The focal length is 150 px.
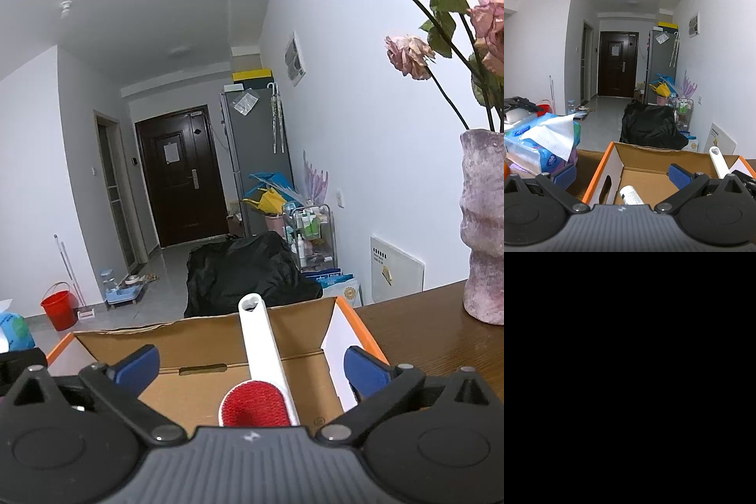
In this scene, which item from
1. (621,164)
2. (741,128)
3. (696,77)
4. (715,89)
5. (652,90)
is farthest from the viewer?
(652,90)

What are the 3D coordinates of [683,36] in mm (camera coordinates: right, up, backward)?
(938, 1547, -2024)

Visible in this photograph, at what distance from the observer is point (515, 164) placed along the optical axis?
19.5 centimetres

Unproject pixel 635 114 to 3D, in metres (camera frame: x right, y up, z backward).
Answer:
(0.046, 0.108, -1.309)

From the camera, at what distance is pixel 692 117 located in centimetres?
172.8

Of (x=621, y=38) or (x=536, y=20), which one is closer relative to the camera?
(x=536, y=20)

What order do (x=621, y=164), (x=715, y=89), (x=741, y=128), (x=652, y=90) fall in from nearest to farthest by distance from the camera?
(x=621, y=164) → (x=741, y=128) → (x=715, y=89) → (x=652, y=90)

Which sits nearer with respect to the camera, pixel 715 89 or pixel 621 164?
pixel 621 164

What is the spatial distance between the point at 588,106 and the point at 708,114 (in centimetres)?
262.0

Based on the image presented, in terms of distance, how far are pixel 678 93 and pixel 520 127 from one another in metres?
2.06

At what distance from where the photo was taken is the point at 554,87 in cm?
222.3

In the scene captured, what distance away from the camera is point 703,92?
4.771 feet

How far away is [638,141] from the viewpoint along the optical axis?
1232mm

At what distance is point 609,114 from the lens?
2905 mm

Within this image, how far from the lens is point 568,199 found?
6.3 cm

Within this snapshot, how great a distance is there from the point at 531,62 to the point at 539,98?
28.50 inches

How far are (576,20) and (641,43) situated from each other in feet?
7.25

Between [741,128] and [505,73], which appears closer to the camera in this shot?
[741,128]

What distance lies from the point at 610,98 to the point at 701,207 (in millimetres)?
4352

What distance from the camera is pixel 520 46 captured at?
6.110 ft

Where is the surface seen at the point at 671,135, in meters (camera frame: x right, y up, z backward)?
(0.369, -0.081, -1.244)

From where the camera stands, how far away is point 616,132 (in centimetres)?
219.4

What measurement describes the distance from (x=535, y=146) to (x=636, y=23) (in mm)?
4573
